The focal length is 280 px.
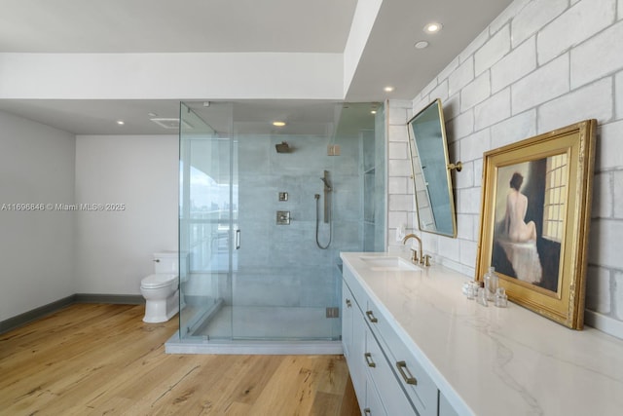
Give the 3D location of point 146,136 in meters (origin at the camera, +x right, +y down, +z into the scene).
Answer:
(-2.20, -0.95, 3.68)

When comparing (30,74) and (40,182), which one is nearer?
(30,74)

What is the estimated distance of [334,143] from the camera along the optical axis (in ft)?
9.11

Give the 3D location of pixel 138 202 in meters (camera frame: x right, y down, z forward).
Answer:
(-2.31, -0.08, 3.69)

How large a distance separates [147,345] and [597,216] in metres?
3.29

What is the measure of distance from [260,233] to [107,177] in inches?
94.2

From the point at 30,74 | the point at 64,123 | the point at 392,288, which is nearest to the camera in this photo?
the point at 392,288

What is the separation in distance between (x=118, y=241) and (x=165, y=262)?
2.81 feet

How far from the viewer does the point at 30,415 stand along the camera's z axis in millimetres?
1751

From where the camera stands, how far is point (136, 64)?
2.50 m

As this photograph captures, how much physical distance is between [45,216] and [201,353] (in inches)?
103

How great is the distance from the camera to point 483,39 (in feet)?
4.76

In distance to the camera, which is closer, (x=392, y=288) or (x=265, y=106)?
(x=392, y=288)

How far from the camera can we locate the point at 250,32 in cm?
220

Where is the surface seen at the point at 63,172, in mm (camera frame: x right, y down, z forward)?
(-3155, -446, 3514)

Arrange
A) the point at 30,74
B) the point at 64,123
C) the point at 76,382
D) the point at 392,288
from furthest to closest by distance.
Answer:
the point at 64,123 → the point at 30,74 → the point at 76,382 → the point at 392,288

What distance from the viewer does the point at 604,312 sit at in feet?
2.82

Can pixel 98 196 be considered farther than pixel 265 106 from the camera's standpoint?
Yes

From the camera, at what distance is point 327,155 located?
2803mm

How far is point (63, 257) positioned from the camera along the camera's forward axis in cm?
355

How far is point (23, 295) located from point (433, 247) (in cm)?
432

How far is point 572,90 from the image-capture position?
96cm

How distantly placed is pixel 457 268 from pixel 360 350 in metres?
0.77
